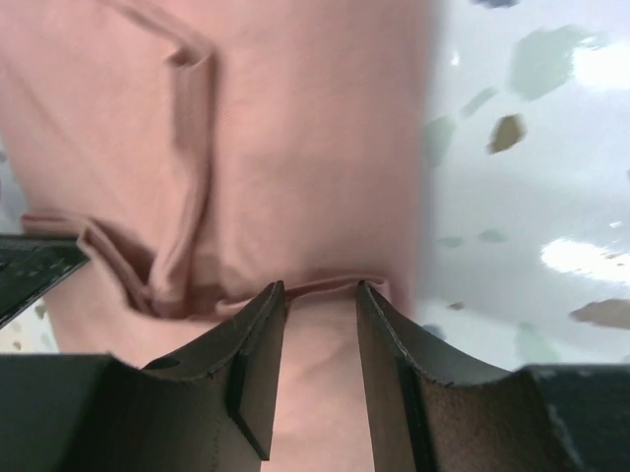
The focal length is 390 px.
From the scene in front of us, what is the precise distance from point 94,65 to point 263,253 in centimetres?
10.3

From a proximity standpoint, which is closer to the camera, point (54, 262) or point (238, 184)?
point (238, 184)

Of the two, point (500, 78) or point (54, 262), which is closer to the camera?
point (500, 78)

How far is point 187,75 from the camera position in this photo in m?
0.128

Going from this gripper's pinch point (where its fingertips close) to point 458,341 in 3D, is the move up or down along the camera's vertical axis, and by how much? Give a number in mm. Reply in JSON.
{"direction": "down", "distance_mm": 23}

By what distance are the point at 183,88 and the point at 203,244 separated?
0.211 ft

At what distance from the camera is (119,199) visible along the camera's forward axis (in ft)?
0.592

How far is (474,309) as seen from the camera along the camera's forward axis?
15.0 centimetres

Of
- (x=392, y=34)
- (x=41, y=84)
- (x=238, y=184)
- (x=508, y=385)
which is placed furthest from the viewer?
(x=41, y=84)

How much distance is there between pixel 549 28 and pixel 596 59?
0.016 meters

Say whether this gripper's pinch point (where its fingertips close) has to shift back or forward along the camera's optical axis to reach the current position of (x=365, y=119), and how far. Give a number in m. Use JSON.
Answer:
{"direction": "back", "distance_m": 0.029}

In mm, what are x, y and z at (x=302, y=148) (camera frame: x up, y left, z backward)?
(31, 7, -130)

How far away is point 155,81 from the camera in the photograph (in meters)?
0.146

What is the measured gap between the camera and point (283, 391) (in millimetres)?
172

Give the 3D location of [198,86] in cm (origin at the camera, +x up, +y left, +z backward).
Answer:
(5.4, 4.3, -13.2)

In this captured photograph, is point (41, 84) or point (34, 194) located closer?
point (41, 84)

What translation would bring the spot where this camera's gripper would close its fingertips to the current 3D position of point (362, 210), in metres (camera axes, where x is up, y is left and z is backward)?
(0.029, -0.015, 0.014)

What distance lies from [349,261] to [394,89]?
61mm

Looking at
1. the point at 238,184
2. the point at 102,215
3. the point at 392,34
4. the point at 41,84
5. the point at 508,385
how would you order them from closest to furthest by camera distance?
1. the point at 508,385
2. the point at 392,34
3. the point at 238,184
4. the point at 41,84
5. the point at 102,215

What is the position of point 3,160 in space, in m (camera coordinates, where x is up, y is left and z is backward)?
(0.048, 0.190, -0.227)

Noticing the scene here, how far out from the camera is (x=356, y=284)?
0.143 metres

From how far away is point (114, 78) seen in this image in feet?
0.506

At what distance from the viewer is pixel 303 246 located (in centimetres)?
14.7

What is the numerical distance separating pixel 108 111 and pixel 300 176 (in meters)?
0.093

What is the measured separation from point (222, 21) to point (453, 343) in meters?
0.147

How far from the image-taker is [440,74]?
123 millimetres

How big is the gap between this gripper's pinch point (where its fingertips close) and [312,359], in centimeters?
3.5
